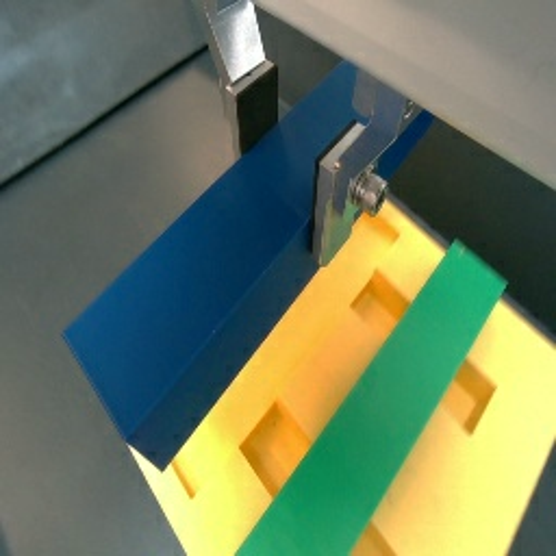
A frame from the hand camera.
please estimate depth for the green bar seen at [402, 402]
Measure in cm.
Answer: Roughly 18.3 centimeters
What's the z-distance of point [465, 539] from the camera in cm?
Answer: Roughly 18.0 centimeters
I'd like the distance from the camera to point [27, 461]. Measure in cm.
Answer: Roughly 24.6 centimeters
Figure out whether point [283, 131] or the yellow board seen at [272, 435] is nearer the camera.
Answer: Point [283, 131]
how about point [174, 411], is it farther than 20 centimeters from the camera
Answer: No
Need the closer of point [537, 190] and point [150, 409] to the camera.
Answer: Point [150, 409]
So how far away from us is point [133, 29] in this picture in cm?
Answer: Roughly 40.4 centimeters
